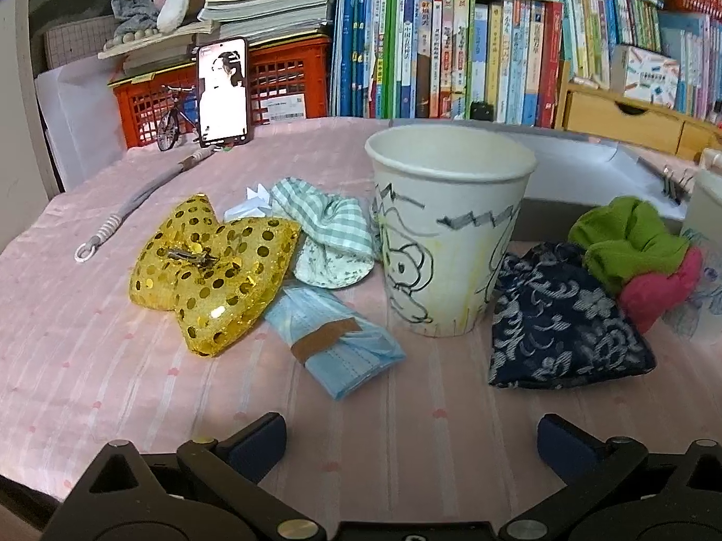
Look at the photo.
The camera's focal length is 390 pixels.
farther from viewpoint the navy floral pouch at pixel [561, 333] vs the white paper cup at pixel [450, 184]: The navy floral pouch.
the gold sequin bow at pixel [209, 272] distance from lens: 18 centimeters.
the white paper cup at pixel [450, 184] real width: 6 centimeters.
the pink striped cloth at pixel [427, 444] range from camera: 15 centimeters.
